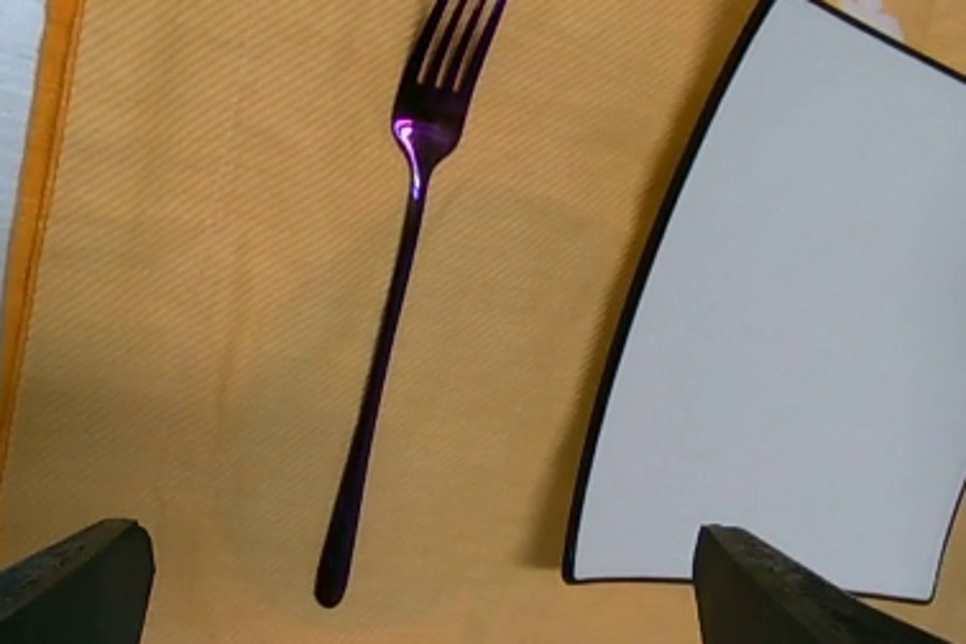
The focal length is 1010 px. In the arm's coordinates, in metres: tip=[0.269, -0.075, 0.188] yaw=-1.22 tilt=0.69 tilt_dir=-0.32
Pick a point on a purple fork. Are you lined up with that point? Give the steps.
Purple fork: pixel (448, 54)
Where the gripper would land if it went straight down: (175, 303)
Error right in the image: about 0.085 m
Error up in the image: about 0.068 m
Image right, in the arm's axes = (cos(yaw), sin(yaw)) = (cos(-1.22), sin(-1.22)) = (0.344, -0.939)
Image up, in the arm's axes = (-sin(yaw), cos(yaw)) = (0.939, 0.344)
Move = error right * image right + error up * image up = 0.085 * (0.344, -0.939) + 0.068 * (0.939, 0.344) = (0.093, -0.056) m
Goal = tip + move = (0.269, -0.075) + (0.093, -0.056) = (0.362, -0.131) m
Length of the move = sqrt(0.093^2 + (-0.056)^2) = 0.109 m
Lined up (within 0.02 m)? 0.109 >= 0.02, so no
